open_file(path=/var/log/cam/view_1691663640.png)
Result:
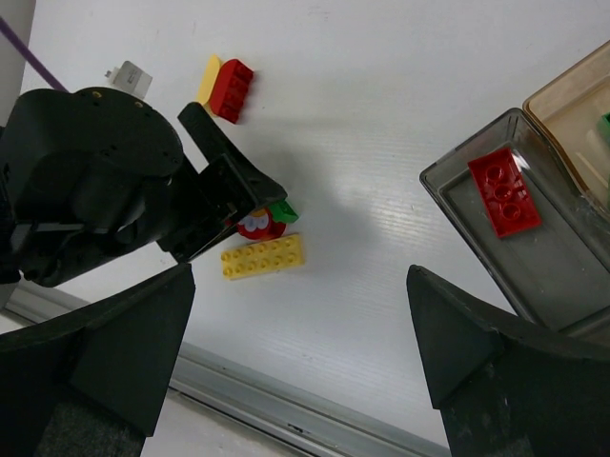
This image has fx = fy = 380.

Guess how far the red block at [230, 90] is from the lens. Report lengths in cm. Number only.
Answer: 40.3
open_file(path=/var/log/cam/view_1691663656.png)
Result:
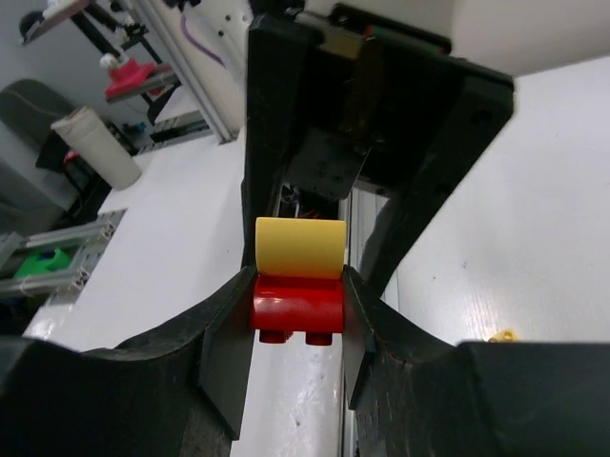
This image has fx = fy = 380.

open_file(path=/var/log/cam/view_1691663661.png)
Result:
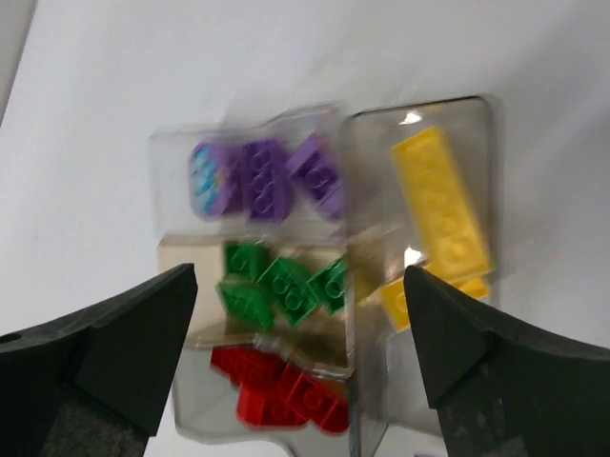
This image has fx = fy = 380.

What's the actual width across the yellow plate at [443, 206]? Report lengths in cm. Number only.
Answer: 3.3
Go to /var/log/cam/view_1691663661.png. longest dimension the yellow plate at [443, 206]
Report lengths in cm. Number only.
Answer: 9.2
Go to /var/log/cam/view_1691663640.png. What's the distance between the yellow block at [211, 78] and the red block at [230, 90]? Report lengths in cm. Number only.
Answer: 2.7
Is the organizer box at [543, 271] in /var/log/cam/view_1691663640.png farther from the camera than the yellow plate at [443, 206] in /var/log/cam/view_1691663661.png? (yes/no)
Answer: yes
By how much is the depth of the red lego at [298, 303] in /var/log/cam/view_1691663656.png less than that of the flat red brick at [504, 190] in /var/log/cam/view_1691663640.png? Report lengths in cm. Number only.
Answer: 15.8
